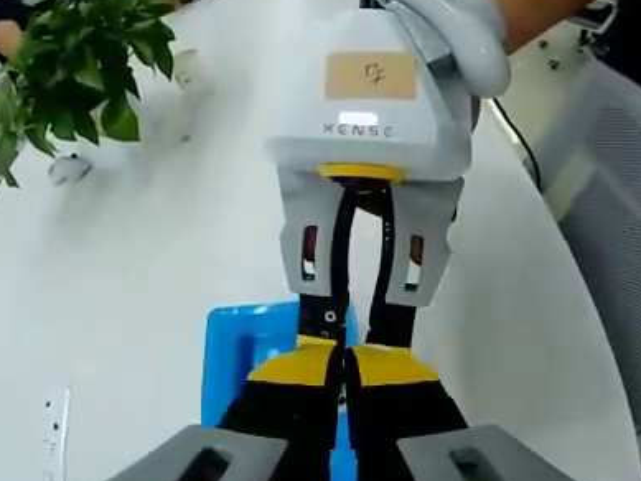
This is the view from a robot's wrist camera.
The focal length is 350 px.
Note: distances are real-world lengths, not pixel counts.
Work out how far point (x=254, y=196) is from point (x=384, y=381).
about 14.4 inches
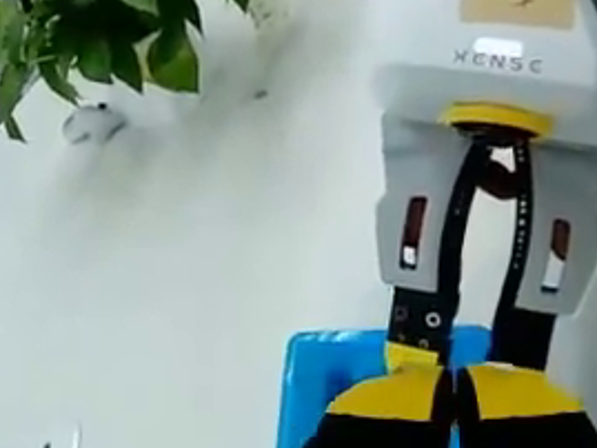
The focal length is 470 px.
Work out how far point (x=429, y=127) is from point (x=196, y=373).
about 11.2 inches
